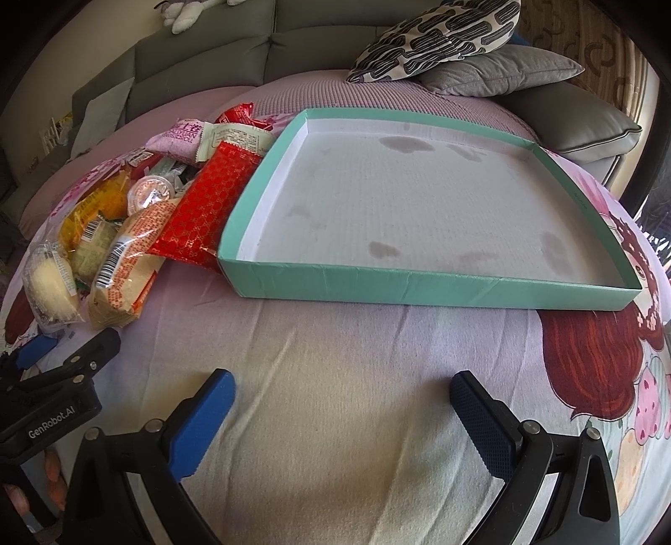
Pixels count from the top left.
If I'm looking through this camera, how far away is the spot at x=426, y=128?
Depth: 0.236m.
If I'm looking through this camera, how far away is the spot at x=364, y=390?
Depth: 0.106m.
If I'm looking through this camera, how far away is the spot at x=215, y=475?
Depth: 0.084m.
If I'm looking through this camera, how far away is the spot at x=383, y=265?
Depth: 0.140m.
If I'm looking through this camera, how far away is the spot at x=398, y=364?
Depth: 0.112m.
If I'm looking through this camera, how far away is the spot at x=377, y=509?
Depth: 0.076m.
